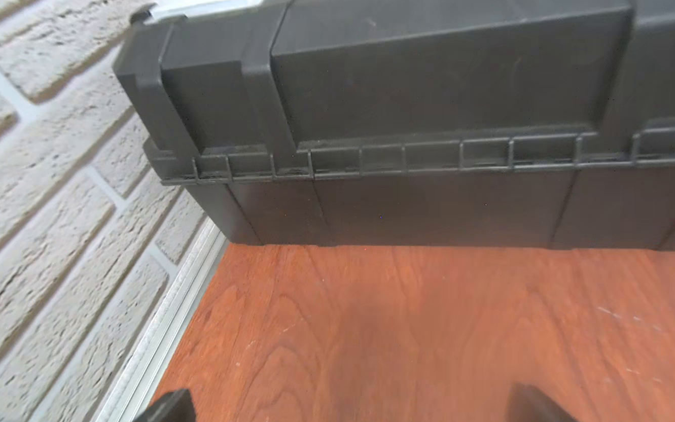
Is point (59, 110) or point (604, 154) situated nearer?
point (604, 154)

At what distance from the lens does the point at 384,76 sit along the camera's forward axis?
0.179 m

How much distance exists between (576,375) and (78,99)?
0.404 metres

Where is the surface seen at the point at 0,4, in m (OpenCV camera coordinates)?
(-0.221, -0.128, 0.234)

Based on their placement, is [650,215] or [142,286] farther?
[142,286]

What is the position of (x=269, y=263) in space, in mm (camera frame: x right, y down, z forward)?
(-62, 45, 319)

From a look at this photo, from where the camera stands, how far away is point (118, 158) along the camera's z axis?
316mm

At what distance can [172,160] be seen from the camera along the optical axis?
24.8cm

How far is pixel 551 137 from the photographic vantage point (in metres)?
0.177

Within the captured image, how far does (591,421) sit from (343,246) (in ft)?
0.663

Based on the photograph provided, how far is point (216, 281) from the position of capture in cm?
32.0

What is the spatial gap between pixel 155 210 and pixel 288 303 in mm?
177

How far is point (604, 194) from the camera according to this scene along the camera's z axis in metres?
0.196

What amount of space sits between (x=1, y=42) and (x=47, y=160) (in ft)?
0.245

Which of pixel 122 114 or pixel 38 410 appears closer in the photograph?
pixel 38 410

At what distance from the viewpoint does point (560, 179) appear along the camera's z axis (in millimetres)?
192

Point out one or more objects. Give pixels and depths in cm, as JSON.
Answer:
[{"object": "toolbox", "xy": [453, 78], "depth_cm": 17.2}]

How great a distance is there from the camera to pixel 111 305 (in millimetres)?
317
